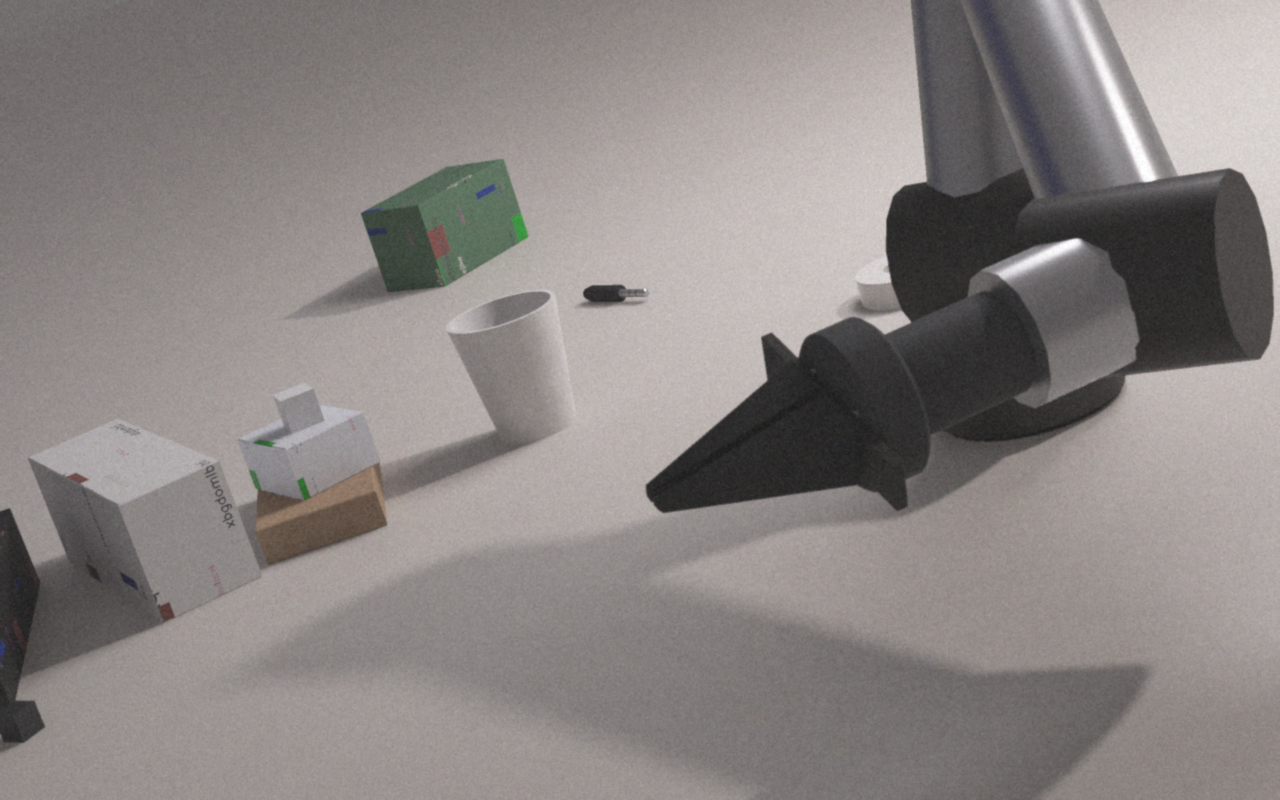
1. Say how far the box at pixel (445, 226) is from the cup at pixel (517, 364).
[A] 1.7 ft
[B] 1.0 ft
A
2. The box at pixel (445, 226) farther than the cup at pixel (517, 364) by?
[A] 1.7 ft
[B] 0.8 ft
A
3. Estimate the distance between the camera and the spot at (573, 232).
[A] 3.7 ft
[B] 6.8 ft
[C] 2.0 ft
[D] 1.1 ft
B
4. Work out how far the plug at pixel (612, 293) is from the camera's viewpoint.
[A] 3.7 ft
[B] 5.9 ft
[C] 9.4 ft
B
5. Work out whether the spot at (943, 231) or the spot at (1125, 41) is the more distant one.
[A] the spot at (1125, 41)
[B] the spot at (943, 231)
A
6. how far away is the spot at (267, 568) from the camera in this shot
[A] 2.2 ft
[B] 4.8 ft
B
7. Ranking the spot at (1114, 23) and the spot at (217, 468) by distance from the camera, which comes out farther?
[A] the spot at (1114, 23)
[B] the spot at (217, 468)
A
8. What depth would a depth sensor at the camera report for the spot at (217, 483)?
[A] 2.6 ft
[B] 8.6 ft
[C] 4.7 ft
C
